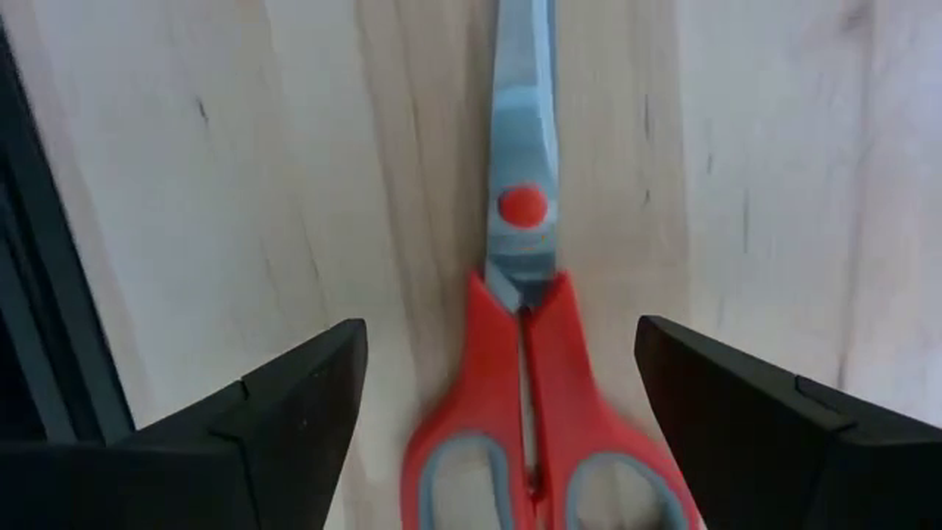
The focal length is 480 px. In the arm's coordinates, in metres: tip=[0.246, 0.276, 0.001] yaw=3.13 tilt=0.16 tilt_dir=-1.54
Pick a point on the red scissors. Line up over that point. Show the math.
Red scissors: at (521, 289)
Going straight down, the gripper lands at: (514, 341)
Error right in the picture: about 0.002 m
Error up in the picture: about 0.012 m
Picture right, in the arm's axes = (cos(yaw), sin(yaw)) = (cos(3.13), sin(3.13)) = (-1.000, 0.012)
Picture up, in the arm's axes = (-sin(yaw), cos(yaw)) = (-0.012, -1.000)
Move = error right * picture right + error up * picture up = 0.002 * (-1.000, 0.012) + 0.012 * (-0.012, -1.000) = (-0.002, -0.012) m
Goal = tip + move = (0.246, 0.276) + (-0.002, -0.012) = (0.244, 0.264) m
Distance to move = sqrt((-0.002)^2 + (-0.012)^2) = 0.012 m
Lined up to begin with (within 0.02 m)? 0.012 < 0.02, so yes
